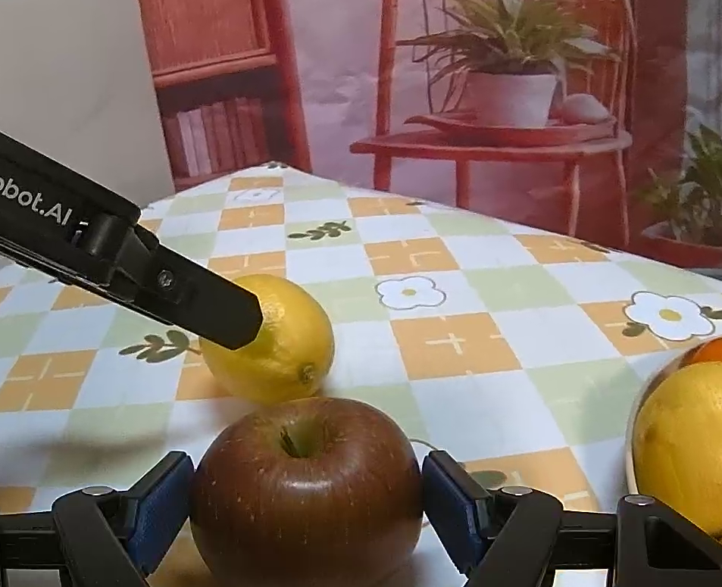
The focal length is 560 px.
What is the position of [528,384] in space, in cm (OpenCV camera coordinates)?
(7.8, 4.1, 25.2)

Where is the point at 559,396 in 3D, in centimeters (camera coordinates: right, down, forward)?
(9.0, 4.5, 24.2)

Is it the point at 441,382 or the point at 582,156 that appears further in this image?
the point at 582,156

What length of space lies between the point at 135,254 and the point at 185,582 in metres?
0.11

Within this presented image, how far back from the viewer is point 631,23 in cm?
75.4

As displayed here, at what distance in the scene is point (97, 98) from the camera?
1037mm

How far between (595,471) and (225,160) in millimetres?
735

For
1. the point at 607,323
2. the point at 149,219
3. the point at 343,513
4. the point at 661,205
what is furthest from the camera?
the point at 661,205

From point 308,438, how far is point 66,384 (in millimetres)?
203

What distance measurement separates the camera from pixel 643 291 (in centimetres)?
32.4

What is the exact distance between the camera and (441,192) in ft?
2.87

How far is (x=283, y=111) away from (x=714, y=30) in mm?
749

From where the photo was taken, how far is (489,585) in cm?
6.5

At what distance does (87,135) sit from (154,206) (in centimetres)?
70.0

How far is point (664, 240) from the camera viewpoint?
3.065 ft

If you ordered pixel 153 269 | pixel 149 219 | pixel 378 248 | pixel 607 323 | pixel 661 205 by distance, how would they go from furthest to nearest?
pixel 661 205
pixel 149 219
pixel 378 248
pixel 607 323
pixel 153 269

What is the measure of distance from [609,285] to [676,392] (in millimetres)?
188

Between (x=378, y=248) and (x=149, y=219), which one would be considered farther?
(x=149, y=219)

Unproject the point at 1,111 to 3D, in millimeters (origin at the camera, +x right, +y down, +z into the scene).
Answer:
(-772, -416, 1014)

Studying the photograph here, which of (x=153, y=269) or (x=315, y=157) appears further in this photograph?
(x=315, y=157)

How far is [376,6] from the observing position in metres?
0.73

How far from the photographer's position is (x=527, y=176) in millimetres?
868

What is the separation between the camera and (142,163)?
3.639 feet
